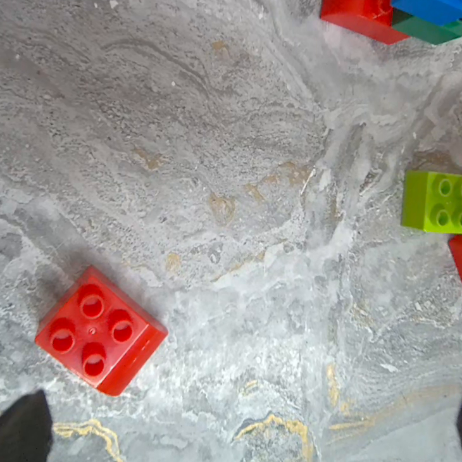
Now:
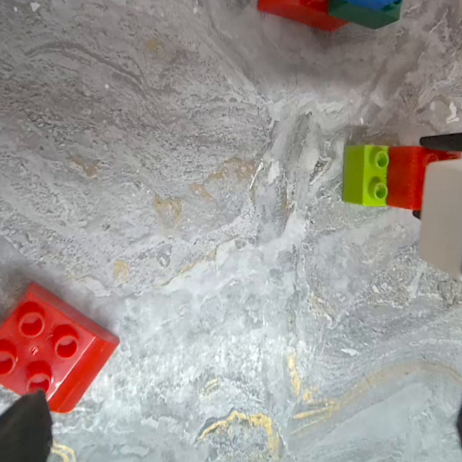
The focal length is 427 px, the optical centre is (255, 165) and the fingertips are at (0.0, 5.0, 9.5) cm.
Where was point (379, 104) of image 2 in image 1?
[433, 120]
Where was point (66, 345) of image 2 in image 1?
[121, 329]
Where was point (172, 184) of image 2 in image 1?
[227, 183]
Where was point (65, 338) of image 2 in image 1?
[121, 322]
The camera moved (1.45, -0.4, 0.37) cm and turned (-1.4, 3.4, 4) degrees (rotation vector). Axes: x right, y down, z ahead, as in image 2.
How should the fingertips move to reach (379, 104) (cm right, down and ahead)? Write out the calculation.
Match in image 1: (433, 120)
Lens distortion: small
Corrected for the turn = (433, 120) rotated by (1.4, -3.4, -4) degrees = (401, 99)
Disparity in x = 401 - 379 = 22 px
Pixels from centre = 401 - 255 = 146 px
Depth = (focal length × move right - pixels from centre × move ahead) / disparity = (427 × 1.45 - 146 × 0.37) / 22 = (619.15 - 54.02) / 22 = 565.13 / 22 = 25.7 cm
Right of the camera ≈ 7.5 cm
Down from the camera ≈ -3.5 cm
Offset = (right, down, depth) - fingertips = (7.5, -3.5, 25.7) - (0.0, 5.0, 9.5) = (7.5, -8.5, 16.2) cm
If I closed now, would that point be between the fingertips? no
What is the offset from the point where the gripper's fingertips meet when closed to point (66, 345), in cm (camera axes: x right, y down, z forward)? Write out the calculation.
Match in image 1: (121, 329)
Lens distortion: small
Corrected for the turn = (121, 329) rotated by (1.4, -3.4, -4) degrees = (106, 330)
Disparity in x = 106 - 66 = 40 px
Pixels from centre = 106 - 255 = -149 px
Depth = (focal length × move right - pixels from centre × move ahead) / disparity = (427 × 1.45 - (-149) × 0.37) / 40 = (619.15 - (-55.13)) / 40 = 674.28 / 40 = 16.9 cm
Right of the camera ≈ -7.4 cm
Down from the camera ≈ 6.7 cm
Offset = (right, down, depth) - fingertips = (-7.4, 6.7, 16.9) - (0.0, 5.0, 9.5) = (-7.4, 1.7, 7.4) cm
If I closed now, would that point be between the fingertips? no
